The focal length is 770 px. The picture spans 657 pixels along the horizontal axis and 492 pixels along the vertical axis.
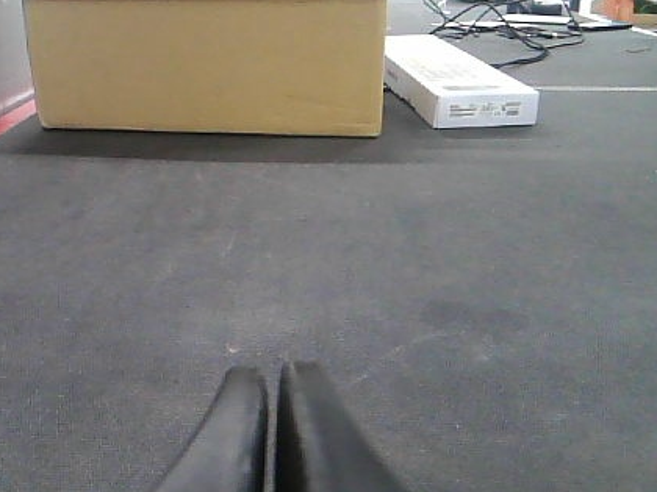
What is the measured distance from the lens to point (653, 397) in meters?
0.461

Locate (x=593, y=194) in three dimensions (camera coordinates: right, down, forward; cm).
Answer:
(26.7, -5.3, 80.5)

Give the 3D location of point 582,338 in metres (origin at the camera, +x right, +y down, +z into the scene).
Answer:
(0.166, 0.060, 0.524)

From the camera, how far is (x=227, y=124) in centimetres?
100.6

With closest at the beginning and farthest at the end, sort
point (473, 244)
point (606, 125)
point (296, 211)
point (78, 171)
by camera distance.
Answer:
point (473, 244) < point (296, 211) < point (78, 171) < point (606, 125)

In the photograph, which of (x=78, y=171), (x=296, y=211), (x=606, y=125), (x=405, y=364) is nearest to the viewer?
(x=405, y=364)

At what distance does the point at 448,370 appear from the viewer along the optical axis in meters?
0.482

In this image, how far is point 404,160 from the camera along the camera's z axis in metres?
0.915

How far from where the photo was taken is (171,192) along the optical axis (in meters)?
0.792

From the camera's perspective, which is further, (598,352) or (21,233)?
(21,233)

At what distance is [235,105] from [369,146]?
18.4 cm

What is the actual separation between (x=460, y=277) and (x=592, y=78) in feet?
3.033

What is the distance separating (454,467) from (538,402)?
0.083 meters

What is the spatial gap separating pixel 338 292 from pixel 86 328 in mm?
183

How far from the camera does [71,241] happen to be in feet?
2.186

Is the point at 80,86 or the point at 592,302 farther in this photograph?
the point at 80,86

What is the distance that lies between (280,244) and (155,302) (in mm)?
145

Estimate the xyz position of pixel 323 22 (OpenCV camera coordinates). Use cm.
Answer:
(-0.6, -27.5, 94.7)

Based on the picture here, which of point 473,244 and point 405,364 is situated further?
point 473,244

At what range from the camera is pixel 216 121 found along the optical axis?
1005 mm

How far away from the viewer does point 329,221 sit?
0.723 metres

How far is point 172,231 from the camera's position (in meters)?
0.691

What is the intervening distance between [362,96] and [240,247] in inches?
15.63
